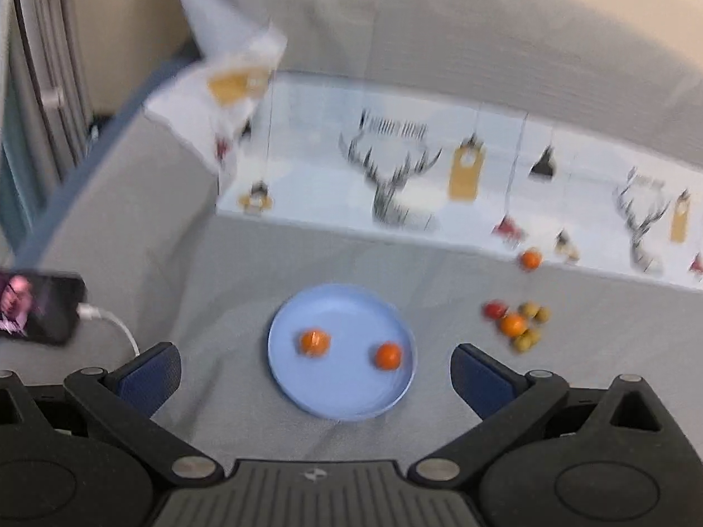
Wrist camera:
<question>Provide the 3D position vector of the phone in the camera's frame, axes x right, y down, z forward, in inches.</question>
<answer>(-11.5, 2.3, 12.9)</answer>
